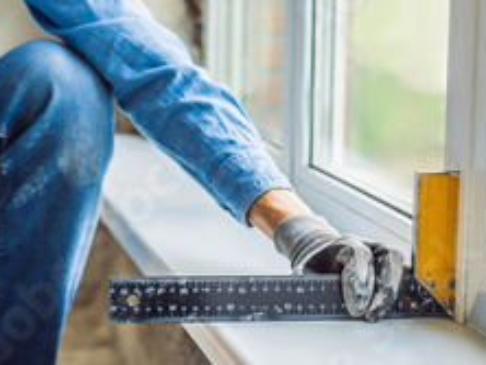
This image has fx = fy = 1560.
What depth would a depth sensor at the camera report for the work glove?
In this image, the depth of the work glove is roughly 1.48 metres.
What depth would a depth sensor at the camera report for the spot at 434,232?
In this image, the depth of the spot at 434,232 is roughly 1.50 metres.
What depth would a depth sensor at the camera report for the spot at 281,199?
In this image, the depth of the spot at 281,199 is roughly 1.59 metres.
